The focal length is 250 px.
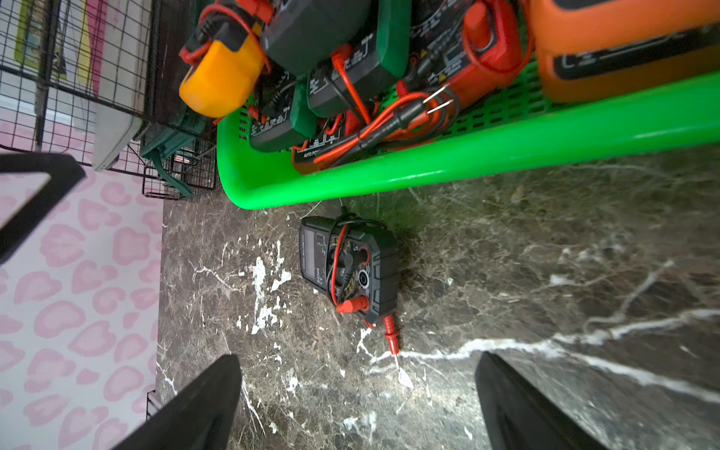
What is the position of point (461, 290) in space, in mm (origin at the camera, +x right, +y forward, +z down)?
(79, 191, 46)

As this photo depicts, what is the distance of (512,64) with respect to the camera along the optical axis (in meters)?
0.14

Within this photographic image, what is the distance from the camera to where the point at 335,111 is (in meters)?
0.18

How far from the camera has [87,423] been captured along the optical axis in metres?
0.57

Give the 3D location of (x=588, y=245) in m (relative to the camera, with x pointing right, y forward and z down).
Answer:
(0.137, 0.149, 0.011)

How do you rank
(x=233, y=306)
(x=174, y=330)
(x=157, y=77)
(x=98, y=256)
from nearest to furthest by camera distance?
(x=157, y=77) < (x=233, y=306) < (x=174, y=330) < (x=98, y=256)

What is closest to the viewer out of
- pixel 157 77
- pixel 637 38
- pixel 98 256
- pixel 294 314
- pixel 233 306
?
pixel 637 38

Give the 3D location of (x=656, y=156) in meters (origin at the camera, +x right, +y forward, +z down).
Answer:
(0.160, 0.135, -0.035)

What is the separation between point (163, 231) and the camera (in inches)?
26.07

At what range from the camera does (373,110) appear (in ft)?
0.55

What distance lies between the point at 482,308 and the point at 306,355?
0.665 ft

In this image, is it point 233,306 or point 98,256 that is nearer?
point 233,306

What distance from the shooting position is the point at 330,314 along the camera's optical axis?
0.27 meters

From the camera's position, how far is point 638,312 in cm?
13.5

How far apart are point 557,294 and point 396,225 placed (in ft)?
0.40

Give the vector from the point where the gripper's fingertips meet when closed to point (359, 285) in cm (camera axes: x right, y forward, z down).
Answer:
(0.2, 9.8, -0.8)

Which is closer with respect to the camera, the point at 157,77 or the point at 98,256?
the point at 157,77

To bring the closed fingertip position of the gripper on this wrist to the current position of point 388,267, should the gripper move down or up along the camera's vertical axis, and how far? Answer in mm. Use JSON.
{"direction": "up", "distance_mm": 23}

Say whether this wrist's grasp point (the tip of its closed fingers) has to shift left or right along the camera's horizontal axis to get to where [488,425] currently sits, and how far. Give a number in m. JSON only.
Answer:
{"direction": "right", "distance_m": 0.045}

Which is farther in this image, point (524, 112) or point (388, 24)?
point (524, 112)

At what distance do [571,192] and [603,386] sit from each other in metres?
0.10

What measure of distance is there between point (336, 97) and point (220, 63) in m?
0.08

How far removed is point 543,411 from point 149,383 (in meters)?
0.90

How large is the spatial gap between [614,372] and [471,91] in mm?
171

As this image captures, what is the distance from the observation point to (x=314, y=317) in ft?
0.94

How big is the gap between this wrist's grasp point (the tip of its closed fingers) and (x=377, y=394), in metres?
0.17

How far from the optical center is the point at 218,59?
16.1cm
